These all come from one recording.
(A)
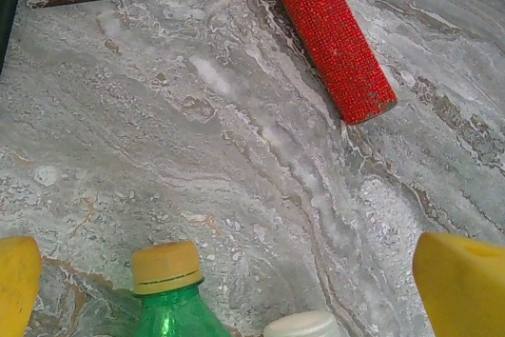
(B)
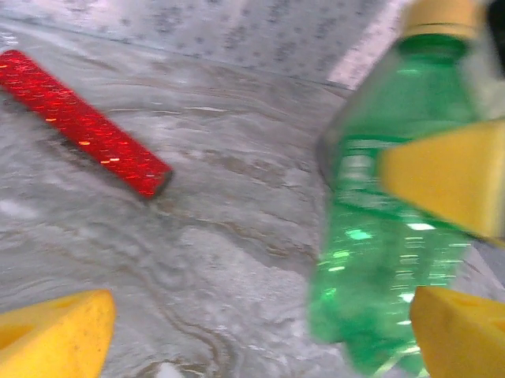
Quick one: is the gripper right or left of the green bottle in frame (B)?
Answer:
left
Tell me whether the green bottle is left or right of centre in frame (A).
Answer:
left
